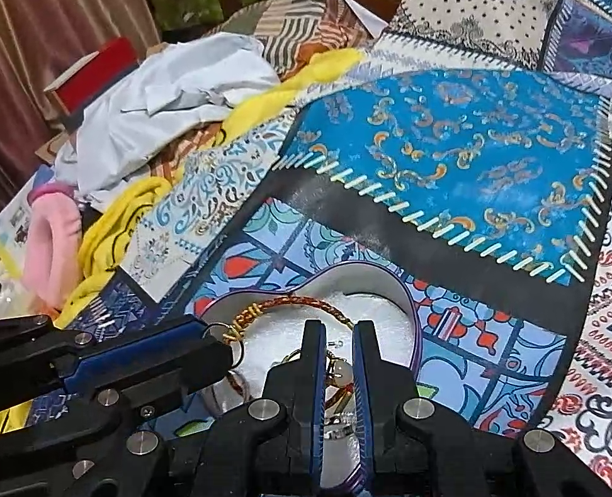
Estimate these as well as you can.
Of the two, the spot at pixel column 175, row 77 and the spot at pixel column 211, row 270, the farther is the spot at pixel column 175, row 77.
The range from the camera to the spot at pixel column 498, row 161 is 8.9 inches.
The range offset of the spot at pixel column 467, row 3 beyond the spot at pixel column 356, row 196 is 7.5 inches.
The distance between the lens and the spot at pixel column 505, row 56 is 15.5 inches.
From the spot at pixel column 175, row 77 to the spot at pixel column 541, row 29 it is 26.5 inches.
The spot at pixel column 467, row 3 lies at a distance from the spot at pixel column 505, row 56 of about 4.0 inches.
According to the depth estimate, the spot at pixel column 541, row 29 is 15.5 inches from the camera.
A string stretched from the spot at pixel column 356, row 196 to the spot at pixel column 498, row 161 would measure 3.8 inches.
